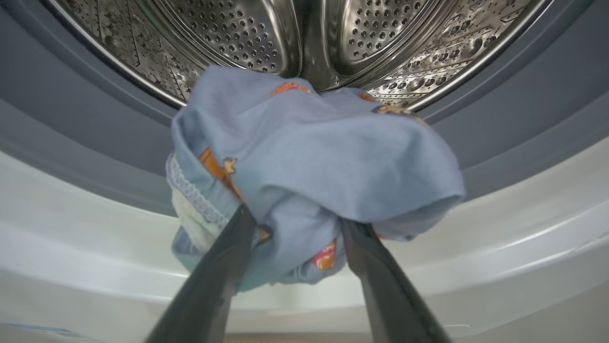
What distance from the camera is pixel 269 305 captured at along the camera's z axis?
0.549 feet

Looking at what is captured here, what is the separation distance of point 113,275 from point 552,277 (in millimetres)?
267

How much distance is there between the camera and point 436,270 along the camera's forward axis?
0.154 metres

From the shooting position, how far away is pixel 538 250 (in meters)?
0.132

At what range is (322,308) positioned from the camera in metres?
0.168

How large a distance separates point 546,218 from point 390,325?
0.431ft

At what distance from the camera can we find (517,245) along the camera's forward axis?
134 mm

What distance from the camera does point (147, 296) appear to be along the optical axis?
141mm

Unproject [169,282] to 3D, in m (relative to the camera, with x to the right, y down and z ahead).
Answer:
(-0.084, 0.073, 0.147)

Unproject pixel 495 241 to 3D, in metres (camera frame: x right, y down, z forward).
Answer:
(0.117, 0.045, 0.137)

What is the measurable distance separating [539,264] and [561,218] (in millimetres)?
32

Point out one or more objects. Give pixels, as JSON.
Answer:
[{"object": "bear-print garment", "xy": [309, 157]}]

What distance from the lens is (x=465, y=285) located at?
0.149 m

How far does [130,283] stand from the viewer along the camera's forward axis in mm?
136
